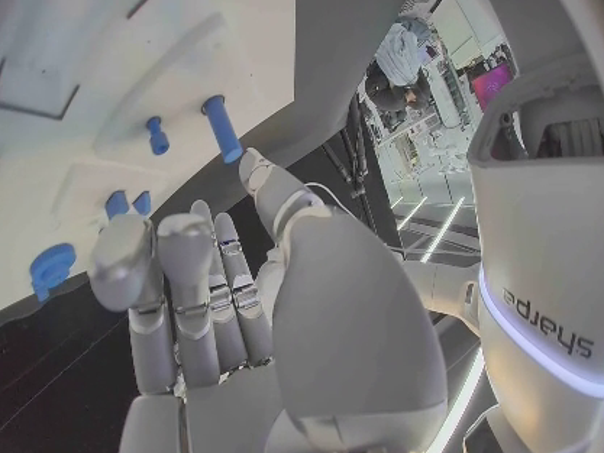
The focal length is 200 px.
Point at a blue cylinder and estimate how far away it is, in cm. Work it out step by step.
Location: (213, 107)
Opposite edges: (210, 97), (233, 161)
Size in the image = √((233 - 210)² + (161 - 97)²) = 68 px
True size ≈ 4.7 cm
Depth = focal length · true size / size in the image = 200 · 4.7 / 68 = 13.8 cm
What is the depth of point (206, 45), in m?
0.086
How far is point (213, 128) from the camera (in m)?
0.135
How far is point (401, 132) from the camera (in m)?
2.743
